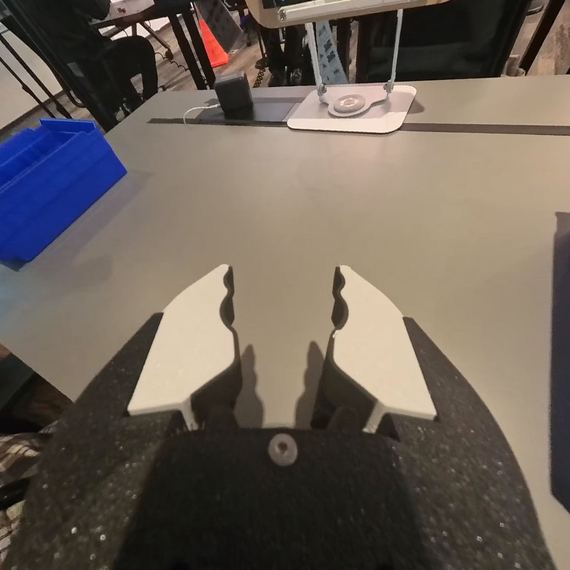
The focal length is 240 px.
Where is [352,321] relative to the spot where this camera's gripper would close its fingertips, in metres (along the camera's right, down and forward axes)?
(0.025, 0.023, -0.055)

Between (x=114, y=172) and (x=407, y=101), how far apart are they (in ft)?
2.007

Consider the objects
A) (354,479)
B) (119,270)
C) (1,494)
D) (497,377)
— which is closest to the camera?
(354,479)

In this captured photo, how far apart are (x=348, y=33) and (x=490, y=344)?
214.2 centimetres

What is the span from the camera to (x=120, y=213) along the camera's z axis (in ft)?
1.514

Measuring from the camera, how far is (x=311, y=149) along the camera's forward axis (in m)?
0.445

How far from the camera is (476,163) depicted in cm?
34.5

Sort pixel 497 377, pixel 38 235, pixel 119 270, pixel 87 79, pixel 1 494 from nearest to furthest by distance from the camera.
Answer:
1. pixel 497 377
2. pixel 1 494
3. pixel 119 270
4. pixel 38 235
5. pixel 87 79

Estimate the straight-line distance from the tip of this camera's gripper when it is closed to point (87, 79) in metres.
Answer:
2.633

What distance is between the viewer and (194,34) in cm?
193.5

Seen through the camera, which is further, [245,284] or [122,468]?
[245,284]

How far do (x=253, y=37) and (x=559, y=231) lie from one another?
15.337 feet

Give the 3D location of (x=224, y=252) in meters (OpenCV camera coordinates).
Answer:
(-0.089, -0.048, 0.355)

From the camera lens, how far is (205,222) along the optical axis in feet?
1.307

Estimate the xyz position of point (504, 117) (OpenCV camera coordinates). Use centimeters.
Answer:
(35.1, -26.8, 38.3)

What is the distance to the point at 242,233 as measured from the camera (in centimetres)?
36.8

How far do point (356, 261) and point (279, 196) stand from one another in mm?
179

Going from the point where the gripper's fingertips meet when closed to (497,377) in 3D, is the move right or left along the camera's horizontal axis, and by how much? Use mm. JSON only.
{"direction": "right", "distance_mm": 188}

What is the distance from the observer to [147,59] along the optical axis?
1.989 metres

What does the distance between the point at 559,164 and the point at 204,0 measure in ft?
9.987

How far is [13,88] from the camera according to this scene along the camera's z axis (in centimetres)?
332.9

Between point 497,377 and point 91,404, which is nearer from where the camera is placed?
point 91,404

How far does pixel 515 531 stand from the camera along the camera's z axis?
0.043 meters

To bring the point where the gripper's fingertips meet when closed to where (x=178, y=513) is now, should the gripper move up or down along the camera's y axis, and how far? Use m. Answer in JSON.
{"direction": "down", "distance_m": 0.048}

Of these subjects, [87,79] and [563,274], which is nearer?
[563,274]

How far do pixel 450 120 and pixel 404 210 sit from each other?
225mm

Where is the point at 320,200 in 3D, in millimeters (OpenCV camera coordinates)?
(55, -130, 370)
